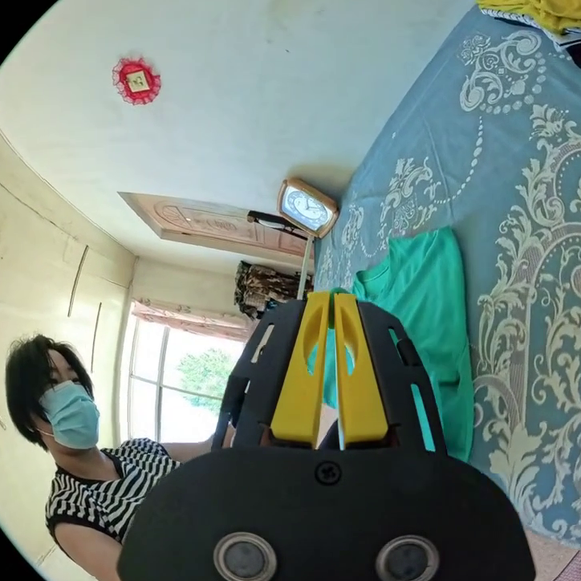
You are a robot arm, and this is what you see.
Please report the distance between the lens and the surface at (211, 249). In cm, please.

Maybe 246.7 centimeters.

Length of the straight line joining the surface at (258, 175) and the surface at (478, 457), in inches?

About 51.9 inches, straight-line.

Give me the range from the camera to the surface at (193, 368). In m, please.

The camera is 3.326 meters from the surface at (193, 368).

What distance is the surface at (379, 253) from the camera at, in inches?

Estimated at 22.1 inches.

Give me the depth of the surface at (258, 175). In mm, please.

The depth is 1123 millimeters.

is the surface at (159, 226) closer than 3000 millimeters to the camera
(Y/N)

Y.

